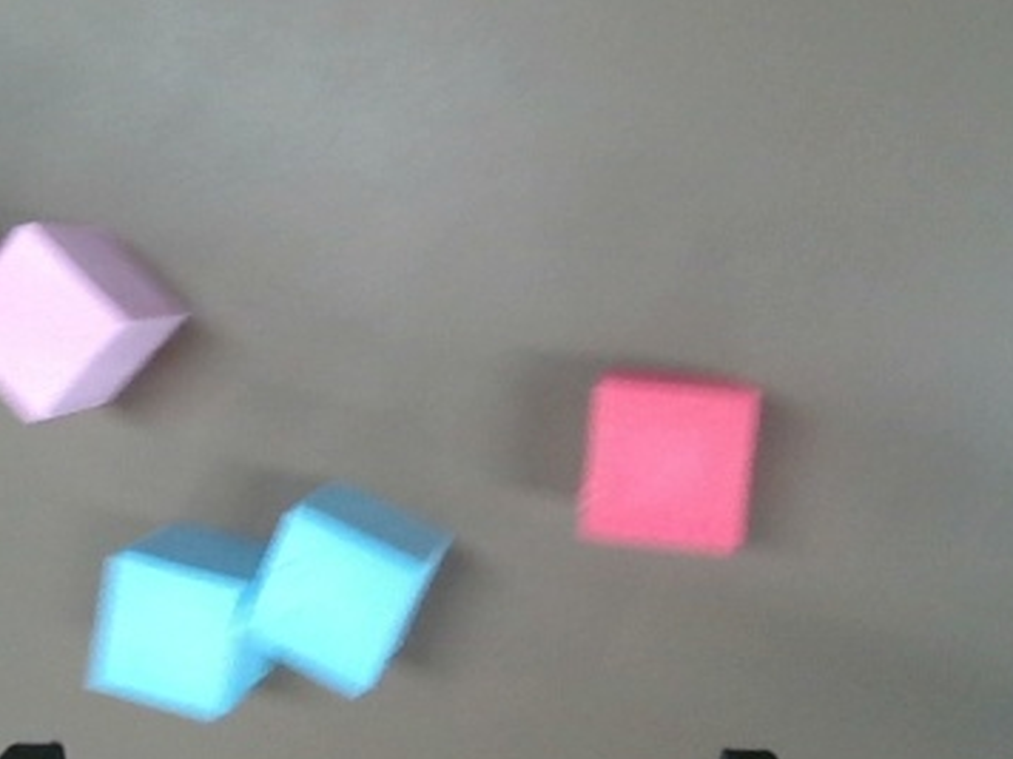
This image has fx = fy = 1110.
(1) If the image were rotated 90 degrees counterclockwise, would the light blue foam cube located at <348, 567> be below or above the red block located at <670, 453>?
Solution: below
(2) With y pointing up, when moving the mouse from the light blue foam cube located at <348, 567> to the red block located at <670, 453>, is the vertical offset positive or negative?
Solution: positive
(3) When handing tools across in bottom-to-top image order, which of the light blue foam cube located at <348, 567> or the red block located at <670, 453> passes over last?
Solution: the red block
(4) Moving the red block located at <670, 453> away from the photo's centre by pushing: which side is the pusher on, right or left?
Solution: left
